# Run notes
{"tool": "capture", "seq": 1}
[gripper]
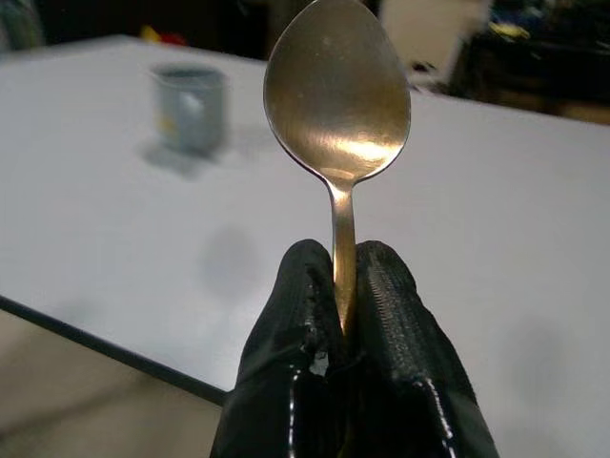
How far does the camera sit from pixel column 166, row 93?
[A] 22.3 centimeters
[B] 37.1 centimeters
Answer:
[B] 37.1 centimeters
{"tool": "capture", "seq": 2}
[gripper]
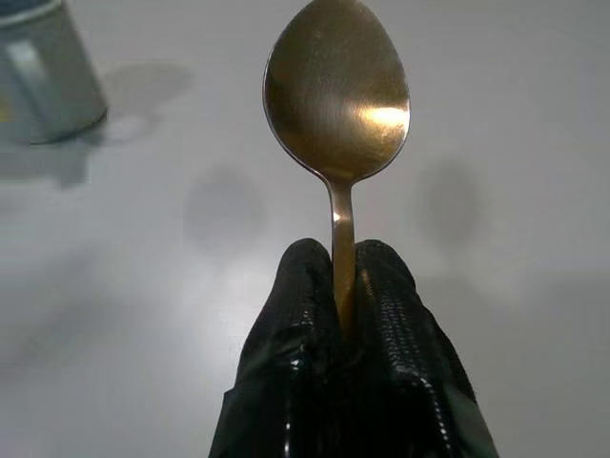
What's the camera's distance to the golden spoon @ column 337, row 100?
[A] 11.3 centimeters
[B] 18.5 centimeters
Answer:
[A] 11.3 centimeters
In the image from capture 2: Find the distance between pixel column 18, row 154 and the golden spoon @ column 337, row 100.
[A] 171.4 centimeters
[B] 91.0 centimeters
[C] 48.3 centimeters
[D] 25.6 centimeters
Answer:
[D] 25.6 centimeters
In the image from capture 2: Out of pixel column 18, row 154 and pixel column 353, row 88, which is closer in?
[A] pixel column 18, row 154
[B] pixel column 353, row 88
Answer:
[B] pixel column 353, row 88
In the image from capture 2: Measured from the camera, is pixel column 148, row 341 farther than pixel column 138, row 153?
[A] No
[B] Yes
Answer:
[A] No
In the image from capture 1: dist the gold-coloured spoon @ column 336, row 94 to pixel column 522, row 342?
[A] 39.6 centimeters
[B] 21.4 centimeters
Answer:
[B] 21.4 centimeters
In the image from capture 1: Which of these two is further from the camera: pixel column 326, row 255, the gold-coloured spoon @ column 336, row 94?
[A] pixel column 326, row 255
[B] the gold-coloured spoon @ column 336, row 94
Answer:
[B] the gold-coloured spoon @ column 336, row 94
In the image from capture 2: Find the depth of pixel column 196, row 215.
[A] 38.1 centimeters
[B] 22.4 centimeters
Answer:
[B] 22.4 centimeters
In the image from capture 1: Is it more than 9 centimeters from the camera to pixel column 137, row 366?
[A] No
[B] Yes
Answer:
[B] Yes
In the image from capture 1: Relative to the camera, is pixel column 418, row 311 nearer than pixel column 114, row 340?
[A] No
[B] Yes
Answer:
[B] Yes
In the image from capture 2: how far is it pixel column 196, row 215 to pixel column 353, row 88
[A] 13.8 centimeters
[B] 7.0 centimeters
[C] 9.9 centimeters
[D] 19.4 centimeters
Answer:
[A] 13.8 centimeters
